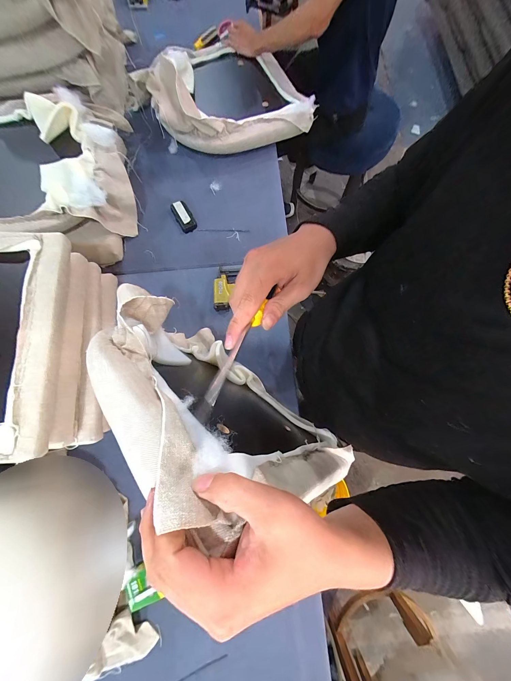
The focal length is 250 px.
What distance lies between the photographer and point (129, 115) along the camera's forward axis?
35.82 inches

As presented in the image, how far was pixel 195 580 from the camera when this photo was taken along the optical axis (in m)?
0.15

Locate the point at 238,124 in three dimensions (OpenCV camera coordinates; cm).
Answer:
(-4.9, -64.8, 75.4)

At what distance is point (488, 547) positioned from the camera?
24.7cm

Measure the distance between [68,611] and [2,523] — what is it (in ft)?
0.71

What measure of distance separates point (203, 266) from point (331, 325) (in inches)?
20.63

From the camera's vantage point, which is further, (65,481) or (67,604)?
(65,481)

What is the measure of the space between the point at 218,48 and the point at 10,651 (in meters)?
1.56

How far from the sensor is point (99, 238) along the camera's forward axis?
2.434 feet

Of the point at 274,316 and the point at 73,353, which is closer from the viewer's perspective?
the point at 274,316

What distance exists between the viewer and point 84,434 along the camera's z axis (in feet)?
1.90

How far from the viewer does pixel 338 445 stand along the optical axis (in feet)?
1.73

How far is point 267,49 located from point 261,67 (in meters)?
0.04

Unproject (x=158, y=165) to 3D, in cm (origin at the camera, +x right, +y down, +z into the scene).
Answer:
(-32.6, -58.7, 84.6)

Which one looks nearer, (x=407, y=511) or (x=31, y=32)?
(x=407, y=511)

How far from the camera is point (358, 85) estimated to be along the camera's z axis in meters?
0.86

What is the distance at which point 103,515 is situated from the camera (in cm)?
60.9

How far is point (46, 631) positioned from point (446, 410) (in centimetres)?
76.5

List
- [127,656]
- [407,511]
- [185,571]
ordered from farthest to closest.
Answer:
[127,656], [407,511], [185,571]

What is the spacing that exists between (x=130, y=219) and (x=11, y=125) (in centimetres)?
44.3

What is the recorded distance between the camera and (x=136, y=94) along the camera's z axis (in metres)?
0.90

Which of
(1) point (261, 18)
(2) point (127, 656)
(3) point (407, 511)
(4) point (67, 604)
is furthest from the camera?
(1) point (261, 18)

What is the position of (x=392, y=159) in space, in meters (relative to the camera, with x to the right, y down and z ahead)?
(0.881, -1.163, 1.613)
